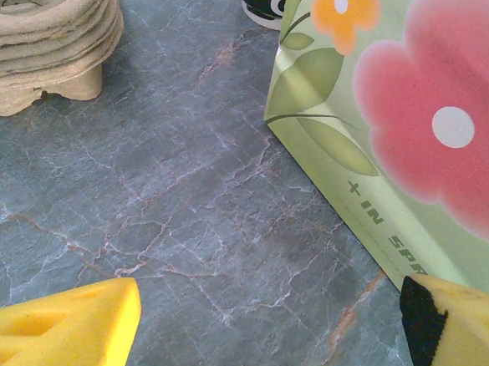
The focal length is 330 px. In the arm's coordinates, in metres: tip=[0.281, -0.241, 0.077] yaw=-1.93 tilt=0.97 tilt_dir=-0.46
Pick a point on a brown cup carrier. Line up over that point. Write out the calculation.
Brown cup carrier: pixel (62, 27)
Where the gripper would land: (249, 317)
Offset right in the image ≈ -0.085 m
Offset up in the image ≈ 0.103 m
Image right, in the arm's axes = (cos(yaw), sin(yaw)) = (cos(-1.93), sin(-1.93)) = (-0.352, -0.936)
Image up, in the arm's axes = (-sin(yaw), cos(yaw)) = (0.936, -0.352)
Move = offset right × image right + offset up × image up = -0.085 × (-0.352, -0.936) + 0.103 × (0.936, -0.352) = (0.126, 0.043) m
Target = tip + move = (0.281, -0.241) + (0.126, 0.043) = (0.407, -0.198) m
Distance to move = √(0.126² + 0.043²) = 0.133 m
Lined up already (within 0.02 m)? 0.133 ≥ 0.02, so no
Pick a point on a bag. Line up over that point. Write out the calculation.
Bag: pixel (402, 96)
Where the gripper would land: (249, 317)
Offset right in the image ≈ 0.040 m
Offset up in the image ≈ 0.056 m
Image right, in the arm's axes = (cos(yaw), sin(yaw)) = (cos(-1.93), sin(-1.93)) = (-0.352, -0.936)
Image up, in the arm's axes = (-sin(yaw), cos(yaw)) = (0.936, -0.352)
Move = offset right × image right + offset up × image up = 0.040 × (-0.352, -0.936) + 0.056 × (0.936, -0.352) = (0.038, -0.057) m
Target = tip + move = (0.281, -0.241) + (0.038, -0.057) = (0.319, -0.298) m
Distance to move = √(0.038² + (-0.057)²) = 0.069 m
Lined up already (within 0.02 m)? 0.069 ≥ 0.02, so no
